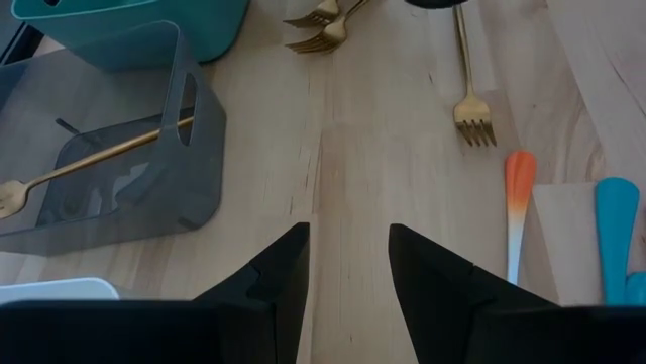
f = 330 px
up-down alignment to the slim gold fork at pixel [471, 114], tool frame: up by 23 mm
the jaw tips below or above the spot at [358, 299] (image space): above
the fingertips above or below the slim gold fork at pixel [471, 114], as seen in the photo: below
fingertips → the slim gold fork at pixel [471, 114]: 172 mm
